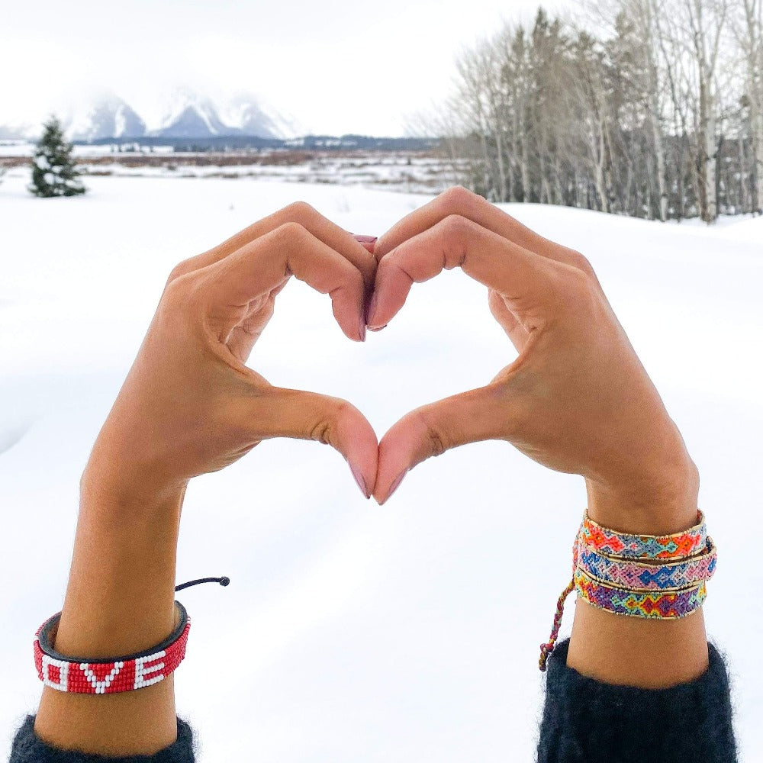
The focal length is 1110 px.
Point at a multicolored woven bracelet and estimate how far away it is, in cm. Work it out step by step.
Location: (638, 574)
Opposite edges: (561, 592), (716, 555)
Apparent span = sqrt((716 - 561)^2 + (592 - 555)^2) = 159 px
Physical span: about 6.7 cm
Depth = focal length * physical span / apparent span = 1110 * 6.7 / 159 = 46.8 cm
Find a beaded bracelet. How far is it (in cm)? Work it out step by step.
Location: (113, 667)
Opposite edges: (38, 676), (229, 581)
Apparent span = sqrt((229 - 38)^2 + (676 - 581)^2) = 213 px
Physical span: about 8.8 cm
Depth = focal length * physical span / apparent span = 1110 * 8.8 / 213 = 45.9 cm
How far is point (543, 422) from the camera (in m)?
0.427
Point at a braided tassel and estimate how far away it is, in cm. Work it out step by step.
Location: (555, 627)
Opposite edges: (541, 671), (572, 580)
Apparent span = sqrt((572 - 541)^2 + (671 - 580)^2) = 96 px
Physical span: about 4.4 cm
Depth = focal length * physical span / apparent span = 1110 * 4.4 / 96 = 50.9 cm
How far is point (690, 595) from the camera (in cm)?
46.5
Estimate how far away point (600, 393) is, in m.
0.429
